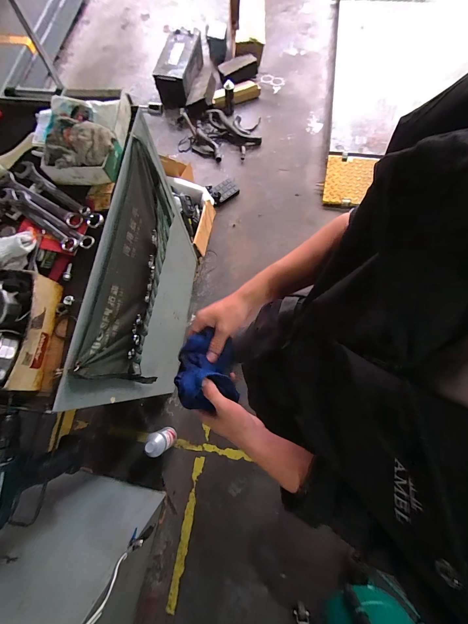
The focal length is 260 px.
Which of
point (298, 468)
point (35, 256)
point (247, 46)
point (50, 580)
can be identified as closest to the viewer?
point (298, 468)

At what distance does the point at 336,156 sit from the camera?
1.655 meters

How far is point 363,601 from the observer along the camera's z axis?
3.167 feet

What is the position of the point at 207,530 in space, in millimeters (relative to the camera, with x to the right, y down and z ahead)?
(-128, 1077, 1273)

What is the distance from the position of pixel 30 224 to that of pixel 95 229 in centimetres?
14.5

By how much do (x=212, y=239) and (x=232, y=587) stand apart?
5.864ft

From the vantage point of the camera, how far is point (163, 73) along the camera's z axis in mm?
1795

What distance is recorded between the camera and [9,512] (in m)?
0.457

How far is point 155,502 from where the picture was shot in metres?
1.059

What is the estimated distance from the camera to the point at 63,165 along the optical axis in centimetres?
53.6

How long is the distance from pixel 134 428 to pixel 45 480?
90.9 cm

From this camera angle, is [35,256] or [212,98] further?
[212,98]

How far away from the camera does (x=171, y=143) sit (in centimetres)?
185.3

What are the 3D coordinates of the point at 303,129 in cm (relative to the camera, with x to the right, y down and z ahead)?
(50.4, -131.7, 186.7)

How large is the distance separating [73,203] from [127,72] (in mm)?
2176

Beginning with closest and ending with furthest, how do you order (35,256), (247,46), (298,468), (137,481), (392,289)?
1. (392,289)
2. (298,468)
3. (35,256)
4. (137,481)
5. (247,46)

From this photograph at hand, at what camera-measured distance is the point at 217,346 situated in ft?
1.433

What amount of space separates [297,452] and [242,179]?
1.737 metres

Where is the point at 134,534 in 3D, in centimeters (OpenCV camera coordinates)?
(-32.0, 71.5, 83.1)

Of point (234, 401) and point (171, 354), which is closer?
point (234, 401)

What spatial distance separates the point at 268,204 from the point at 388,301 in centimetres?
166.5

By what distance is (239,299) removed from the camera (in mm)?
438

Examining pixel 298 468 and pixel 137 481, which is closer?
pixel 298 468
